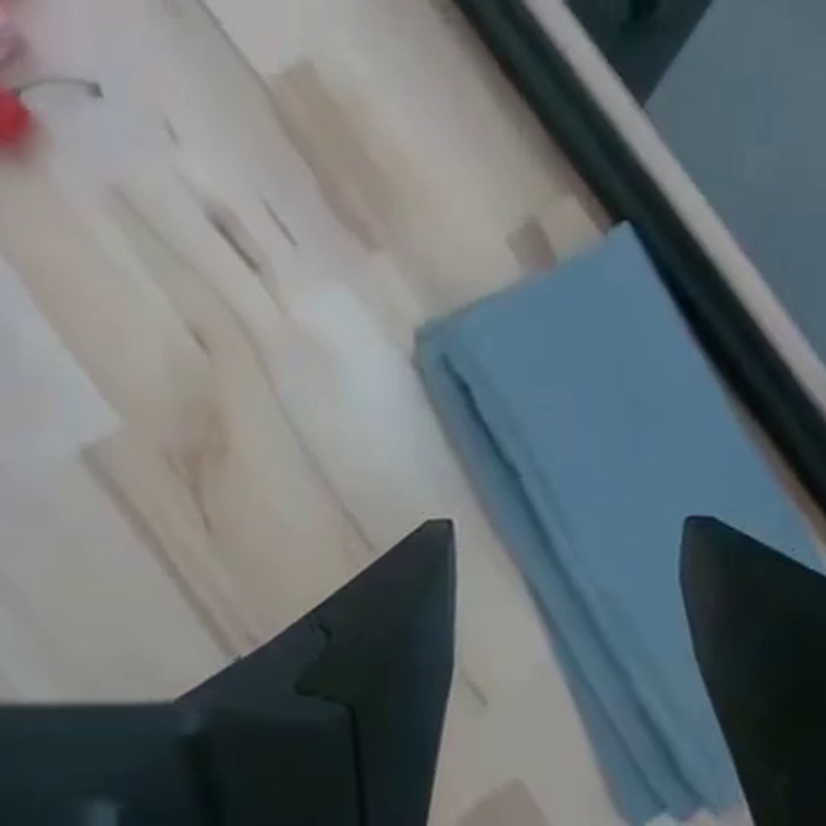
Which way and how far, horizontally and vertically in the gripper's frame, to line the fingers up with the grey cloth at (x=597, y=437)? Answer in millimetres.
Go 29 millimetres right and 63 millimetres down.
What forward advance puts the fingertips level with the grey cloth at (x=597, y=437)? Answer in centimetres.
The grey cloth at (x=597, y=437): 19.7 centimetres.
